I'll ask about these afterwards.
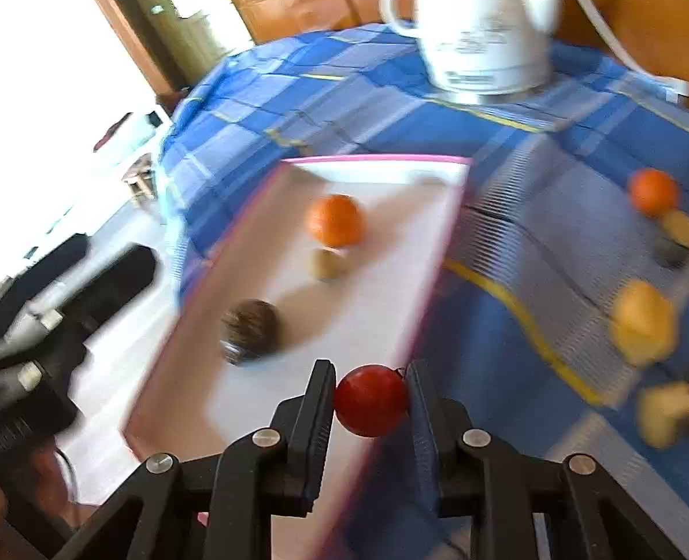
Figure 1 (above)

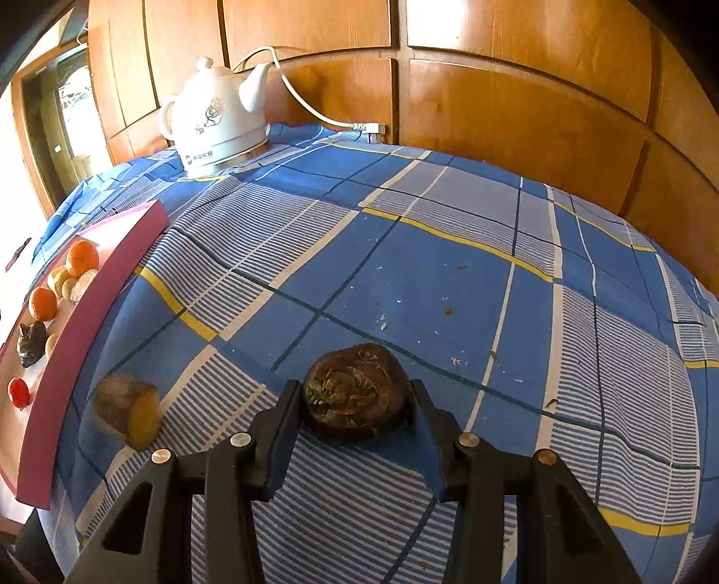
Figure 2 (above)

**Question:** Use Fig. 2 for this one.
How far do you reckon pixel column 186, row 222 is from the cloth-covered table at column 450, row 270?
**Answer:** 21.9cm

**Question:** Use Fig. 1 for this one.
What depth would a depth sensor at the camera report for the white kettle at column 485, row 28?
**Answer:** 26.2cm

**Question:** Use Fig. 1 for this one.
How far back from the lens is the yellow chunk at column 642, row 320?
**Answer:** 13.9cm

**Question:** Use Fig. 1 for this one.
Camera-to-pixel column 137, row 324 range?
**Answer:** 131.1cm

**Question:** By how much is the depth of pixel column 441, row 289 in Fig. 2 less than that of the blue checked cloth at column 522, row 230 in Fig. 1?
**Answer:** 4.8cm

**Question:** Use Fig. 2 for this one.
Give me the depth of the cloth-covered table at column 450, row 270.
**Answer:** 17.3cm

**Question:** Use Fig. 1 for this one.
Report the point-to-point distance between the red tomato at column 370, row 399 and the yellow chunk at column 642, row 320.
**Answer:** 15.5cm

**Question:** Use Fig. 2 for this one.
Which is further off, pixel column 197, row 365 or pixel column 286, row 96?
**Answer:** pixel column 286, row 96

